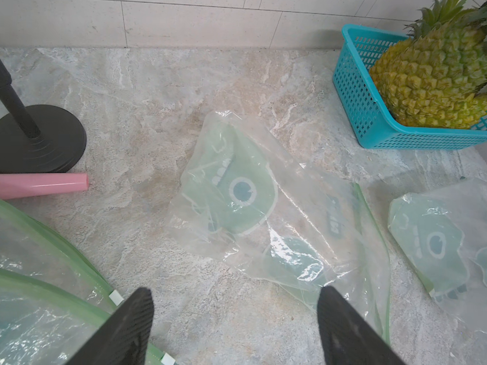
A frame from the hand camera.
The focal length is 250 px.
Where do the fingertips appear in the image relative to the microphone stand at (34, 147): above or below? below
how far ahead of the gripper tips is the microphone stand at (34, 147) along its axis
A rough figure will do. 231 mm
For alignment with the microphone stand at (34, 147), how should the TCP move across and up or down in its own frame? left: 264 mm / down: 51 mm
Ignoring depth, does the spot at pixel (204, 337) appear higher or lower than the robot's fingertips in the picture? lower
